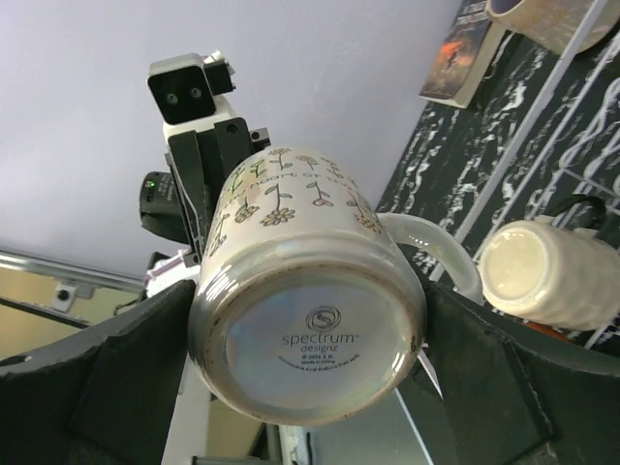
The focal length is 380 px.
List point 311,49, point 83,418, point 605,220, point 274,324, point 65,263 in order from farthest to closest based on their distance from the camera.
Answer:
point 65,263 → point 311,49 → point 605,220 → point 274,324 → point 83,418

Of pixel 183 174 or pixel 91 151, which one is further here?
pixel 91 151

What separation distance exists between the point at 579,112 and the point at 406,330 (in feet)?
1.45

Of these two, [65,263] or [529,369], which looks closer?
[529,369]

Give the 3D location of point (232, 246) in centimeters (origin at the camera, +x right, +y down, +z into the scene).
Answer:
(-2.7, 0.3, 12.5)

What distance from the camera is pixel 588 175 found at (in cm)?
40.0

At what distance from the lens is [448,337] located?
0.12 metres

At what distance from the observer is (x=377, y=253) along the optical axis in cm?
11.9

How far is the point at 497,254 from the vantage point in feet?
1.13

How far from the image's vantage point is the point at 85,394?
0.07 m

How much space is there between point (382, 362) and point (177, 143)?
0.680 feet

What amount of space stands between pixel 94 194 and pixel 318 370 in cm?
77.4

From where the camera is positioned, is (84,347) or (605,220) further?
(605,220)

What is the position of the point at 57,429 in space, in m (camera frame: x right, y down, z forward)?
(-0.045, 0.034, 0.065)

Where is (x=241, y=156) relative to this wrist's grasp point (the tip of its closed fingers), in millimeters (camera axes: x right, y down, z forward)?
(-47, -74, 108)

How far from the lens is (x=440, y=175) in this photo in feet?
2.12

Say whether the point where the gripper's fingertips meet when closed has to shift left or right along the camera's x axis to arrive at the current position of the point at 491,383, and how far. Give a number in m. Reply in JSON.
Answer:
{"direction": "right", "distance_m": 0.044}

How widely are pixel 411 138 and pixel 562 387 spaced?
0.76m

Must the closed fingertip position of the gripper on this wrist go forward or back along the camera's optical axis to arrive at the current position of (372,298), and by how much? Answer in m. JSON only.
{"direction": "back", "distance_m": 0.028}

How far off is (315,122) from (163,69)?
51.9 centimetres

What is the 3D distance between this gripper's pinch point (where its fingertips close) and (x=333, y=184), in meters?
0.04

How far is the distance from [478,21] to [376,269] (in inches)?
26.35

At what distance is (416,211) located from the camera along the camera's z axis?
0.69 m

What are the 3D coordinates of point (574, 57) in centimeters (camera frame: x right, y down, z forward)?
(31.7, -21.7, 45.5)

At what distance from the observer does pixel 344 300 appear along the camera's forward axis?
0.12 m

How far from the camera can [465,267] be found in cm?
18.9

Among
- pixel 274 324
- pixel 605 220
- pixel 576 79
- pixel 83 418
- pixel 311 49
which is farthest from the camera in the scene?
pixel 311 49
